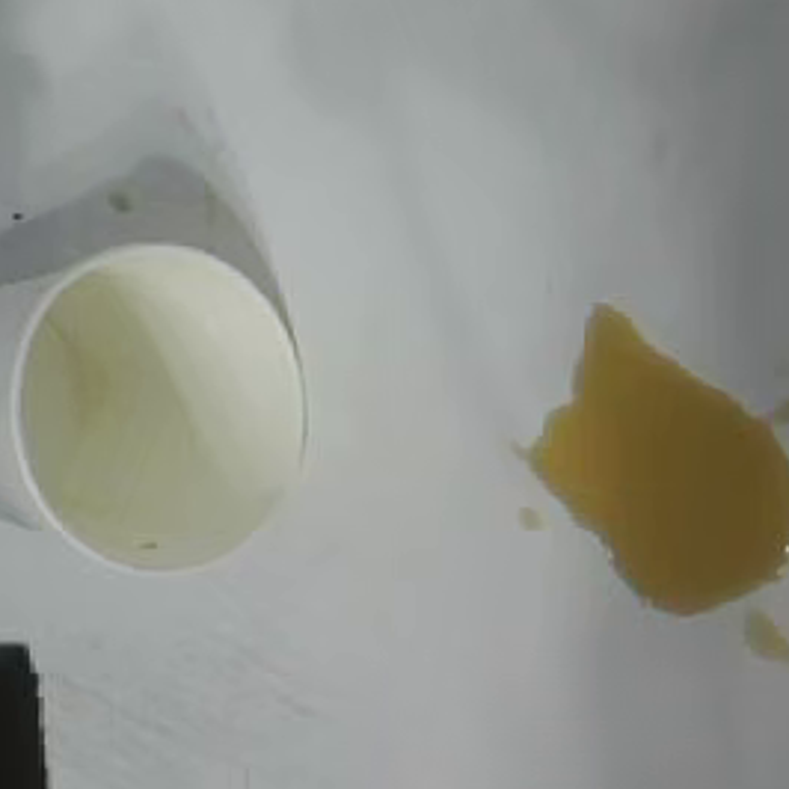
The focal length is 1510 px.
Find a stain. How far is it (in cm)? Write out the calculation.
Location: (651, 455)
Opposite edges: (567, 405), (782, 569)
Size in pixels = √((782 − 567)² + (569 − 405)²) = 270 px
Physical size ≈ 5.2 cm
Distance = focal length × physical size / size in pixels = 1510 × 5.2 / 270 = 29.1 cm
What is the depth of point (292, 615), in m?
0.349
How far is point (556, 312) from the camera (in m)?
0.297
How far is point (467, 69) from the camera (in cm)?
29.8
